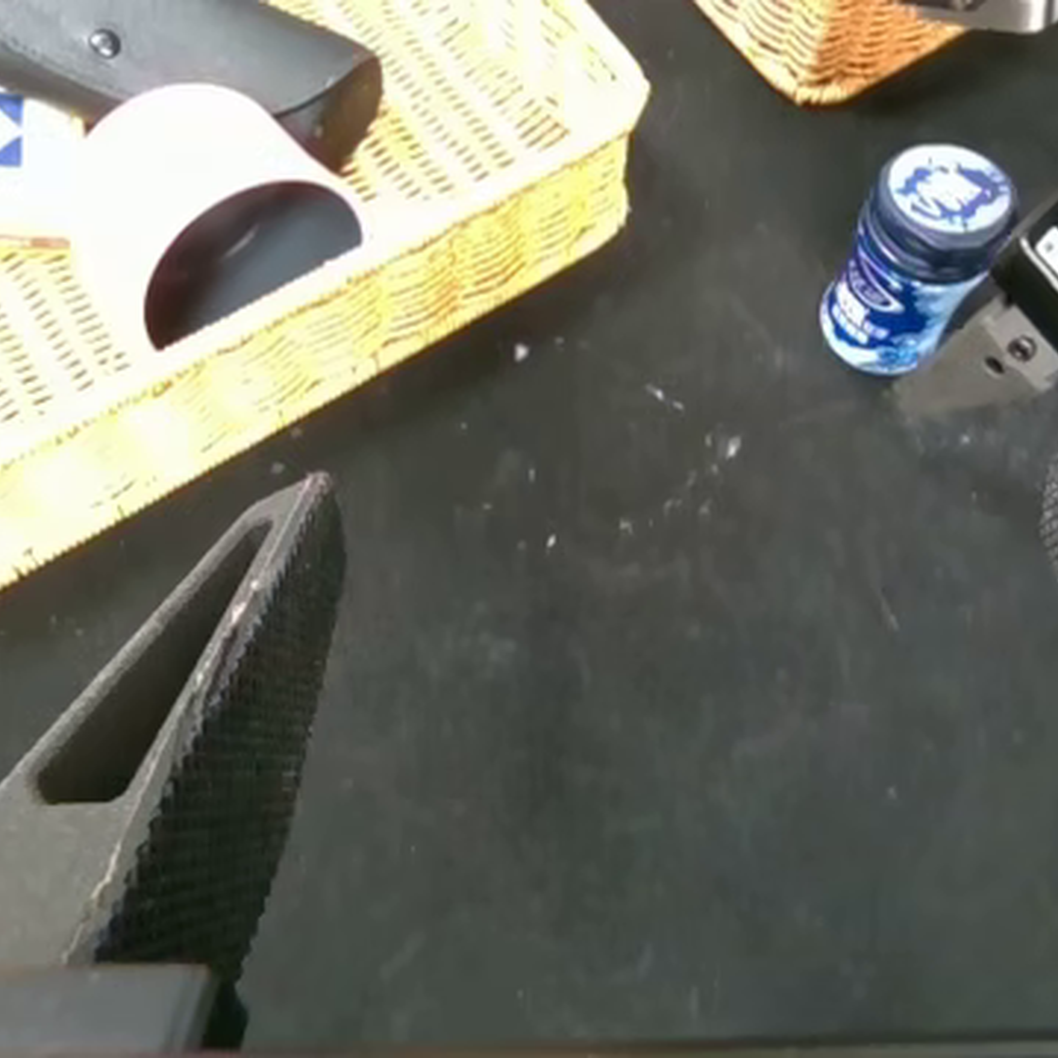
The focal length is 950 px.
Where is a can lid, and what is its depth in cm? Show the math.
Position in the image: (944, 189)
Edges: (877, 201), (1015, 201)
Apparent span = 1015 - 877 = 138 px
Actual span: about 4.5 cm
Distance = focal length * actual span / apparent span = 950 * 4.5 / 138 = 31.0 cm
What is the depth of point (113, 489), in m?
0.323
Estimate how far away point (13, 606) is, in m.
0.327
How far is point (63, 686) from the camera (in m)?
0.318
